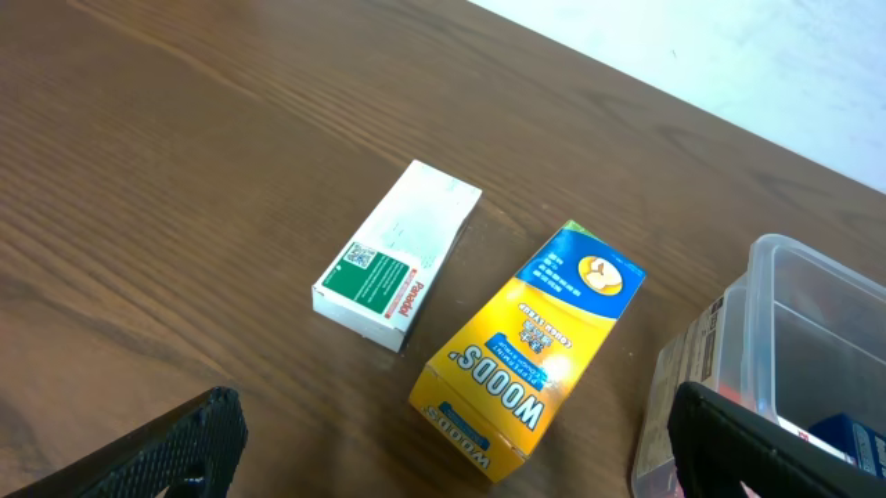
Prompt: How far off is the container at 764,338 from whoever took this picture? [cm]
Response: The camera is 17.3 cm from the container at 764,338.

Prompt: Are the gripper and the yellow box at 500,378 aligned to within 5 cm?
Response: No

Prompt: Depth reading at the yellow box? [cm]
Response: Somewhere near 19.8 cm.

